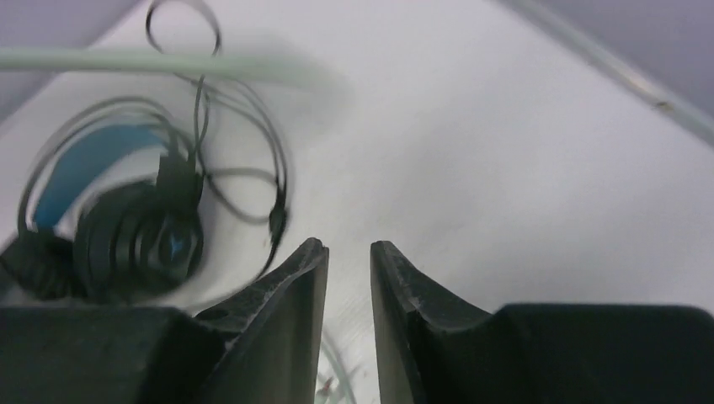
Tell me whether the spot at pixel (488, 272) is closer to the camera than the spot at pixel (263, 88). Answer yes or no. Yes
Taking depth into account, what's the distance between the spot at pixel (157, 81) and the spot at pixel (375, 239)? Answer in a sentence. From the spot at pixel (157, 81) to the spot at pixel (375, 239) it is 0.323 m.
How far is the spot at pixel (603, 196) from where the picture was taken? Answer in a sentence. In camera coordinates, the spot at pixel (603, 196) has a depth of 0.280 m.
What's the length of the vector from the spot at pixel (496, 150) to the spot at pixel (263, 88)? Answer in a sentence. The distance separating the spot at pixel (496, 150) and the spot at pixel (263, 88) is roughly 0.242 m.
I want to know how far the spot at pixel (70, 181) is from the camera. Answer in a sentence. The spot at pixel (70, 181) has a depth from the camera of 0.372 m.
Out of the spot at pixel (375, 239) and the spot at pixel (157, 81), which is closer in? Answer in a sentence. For the spot at pixel (375, 239) versus the spot at pixel (157, 81), closer to the camera is the spot at pixel (375, 239).
